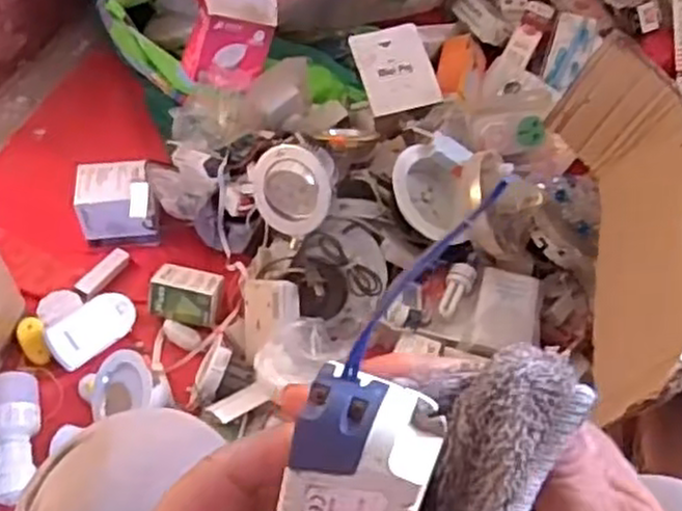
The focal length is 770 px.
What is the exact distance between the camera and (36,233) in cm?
109.5

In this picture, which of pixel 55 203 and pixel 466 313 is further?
pixel 55 203

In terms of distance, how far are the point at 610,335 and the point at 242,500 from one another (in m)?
0.625

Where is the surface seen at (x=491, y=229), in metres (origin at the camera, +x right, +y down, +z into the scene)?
(0.183, -0.032, 0.936)

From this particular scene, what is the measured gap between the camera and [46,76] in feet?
4.264

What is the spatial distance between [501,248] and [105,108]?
0.704 m

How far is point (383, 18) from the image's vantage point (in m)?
1.348

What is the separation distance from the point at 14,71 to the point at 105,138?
191 mm

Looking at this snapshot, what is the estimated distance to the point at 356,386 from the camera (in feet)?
0.679

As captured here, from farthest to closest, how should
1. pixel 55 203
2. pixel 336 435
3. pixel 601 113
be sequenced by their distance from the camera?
pixel 55 203 → pixel 601 113 → pixel 336 435

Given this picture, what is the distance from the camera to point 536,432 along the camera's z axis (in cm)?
20.8

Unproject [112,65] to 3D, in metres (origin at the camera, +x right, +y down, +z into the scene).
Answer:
(-0.394, -0.327, 1.339)

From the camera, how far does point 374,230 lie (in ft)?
3.193

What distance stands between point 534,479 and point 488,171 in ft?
2.579

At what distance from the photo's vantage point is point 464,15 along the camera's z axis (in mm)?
1343

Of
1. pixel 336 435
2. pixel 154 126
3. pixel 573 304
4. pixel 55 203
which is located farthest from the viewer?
pixel 154 126

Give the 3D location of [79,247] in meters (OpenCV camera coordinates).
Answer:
(-0.372, -0.011, 1.108)

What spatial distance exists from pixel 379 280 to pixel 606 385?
299mm

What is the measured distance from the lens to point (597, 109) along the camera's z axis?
0.891 metres

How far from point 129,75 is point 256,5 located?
344 millimetres

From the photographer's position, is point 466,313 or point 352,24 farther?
point 352,24

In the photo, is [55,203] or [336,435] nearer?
[336,435]

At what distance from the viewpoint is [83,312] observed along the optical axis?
0.969 m
